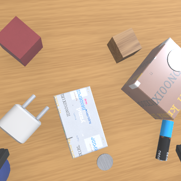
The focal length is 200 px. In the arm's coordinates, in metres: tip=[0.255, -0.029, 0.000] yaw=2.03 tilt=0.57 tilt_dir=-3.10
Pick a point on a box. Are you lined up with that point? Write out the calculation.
Box: pixel (80, 121)
Spot straight below the gripper: (76, 134)
Offset right in the picture ~ 0.005 m
Offset up in the picture ~ 0.012 m
Picture right, in the arm's axes = (cos(yaw), sin(yaw)) = (cos(2.03), sin(2.03)) = (-0.443, 0.896)
Picture up, in the arm's axes = (-sin(yaw), cos(yaw)) = (-0.896, -0.443)
Move = offset right * picture right + offset up * picture up = 0.005 * (-0.443, 0.896) + 0.012 * (-0.896, -0.443) = (-0.013, -0.001) m
Goal = tip + move = (0.255, -0.029) + (-0.013, -0.001) = (0.242, -0.030) m
Length of the move = sqrt((-0.013)**2 + (-0.001)**2) = 0.013 m
Lined up (within 0.02 m)? 0.013 < 0.02, so yes
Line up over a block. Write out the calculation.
Block: pixel (19, 41)
Spot straight below the gripper: (76, 134)
Offset right in the picture ~ -0.051 m
Offset up in the picture ~ 0.093 m
Picture right, in the arm's axes = (cos(yaw), sin(yaw)) = (cos(2.03), sin(2.03)) = (-0.443, 0.896)
Picture up, in the arm's axes = (-sin(yaw), cos(yaw)) = (-0.896, -0.443)
Move = offset right * picture right + offset up * picture up = -0.051 * (-0.443, 0.896) + 0.093 * (-0.896, -0.443) = (-0.061, -0.087) m
Goal = tip + move = (0.255, -0.029) + (-0.061, -0.087) = (0.194, -0.116) m
Length of the move = sqrt((-0.061)**2 + (-0.087)**2) = 0.106 m
Already lined up (within 0.02 m)? 0.106 >= 0.02, so no
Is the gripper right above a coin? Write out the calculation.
Coin: pixel (104, 161)
Spot straight below the gripper: (76, 134)
Offset right in the picture ~ 0.037 m
Offset up in the picture ~ -0.040 m
Picture right, in the arm's axes = (cos(yaw), sin(yaw)) = (cos(2.03), sin(2.03)) = (-0.443, 0.896)
Picture up, in the arm's axes = (-sin(yaw), cos(yaw)) = (-0.896, -0.443)
Move = offset right * picture right + offset up * picture up = 0.037 * (-0.443, 0.896) + (-0.040) * (-0.896, -0.443) = (0.019, 0.051) m
Goal = tip + move = (0.255, -0.029) + (0.019, 0.051) = (0.274, 0.022) m
Length of the move = sqrt(0.019**2 + 0.051**2) = 0.054 m
Lined up (within 0.02 m)? 0.054 >= 0.02, so no
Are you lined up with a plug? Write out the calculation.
Plug: pixel (21, 121)
Spot straight below the gripper: (76, 134)
Offset right in the picture ~ -0.052 m
Offset up in the picture ~ 0.014 m
Picture right, in the arm's axes = (cos(yaw), sin(yaw)) = (cos(2.03), sin(2.03)) = (-0.443, 0.896)
Picture up, in the arm's axes = (-sin(yaw), cos(yaw)) = (-0.896, -0.443)
Move = offset right * picture right + offset up * picture up = -0.052 * (-0.443, 0.896) + 0.014 * (-0.896, -0.443) = (0.010, -0.053) m
Goal = tip + move = (0.255, -0.029) + (0.010, -0.053) = (0.265, -0.082) m
Length of the move = sqrt(0.010**2 + (-0.053)**2) = 0.054 m
Lined up (within 0.02 m)? 0.054 >= 0.02, so no
